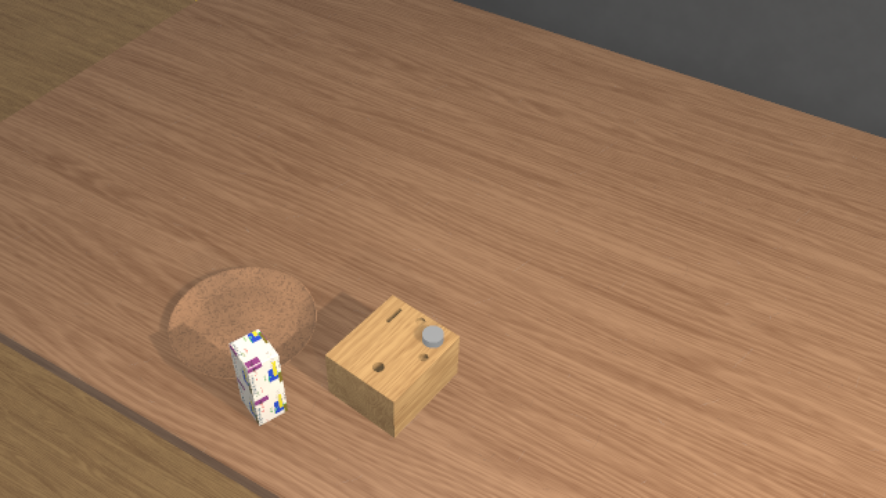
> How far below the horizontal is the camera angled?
~45 deg
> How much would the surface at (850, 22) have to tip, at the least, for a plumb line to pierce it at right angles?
~90 deg
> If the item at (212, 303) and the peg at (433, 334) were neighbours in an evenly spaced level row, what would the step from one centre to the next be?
~23.5 cm
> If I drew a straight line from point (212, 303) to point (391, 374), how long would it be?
~27.8 cm
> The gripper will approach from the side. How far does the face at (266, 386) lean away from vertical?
~0 deg
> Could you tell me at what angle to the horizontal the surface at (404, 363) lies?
~0 deg
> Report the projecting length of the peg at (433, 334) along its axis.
~1.0 cm
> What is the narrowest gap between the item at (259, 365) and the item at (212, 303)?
~0.8 cm
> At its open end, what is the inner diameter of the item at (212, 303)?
~17.1 cm
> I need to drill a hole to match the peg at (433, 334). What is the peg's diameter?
~2.4 cm
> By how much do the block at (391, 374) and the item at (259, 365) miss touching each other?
~5.0 cm
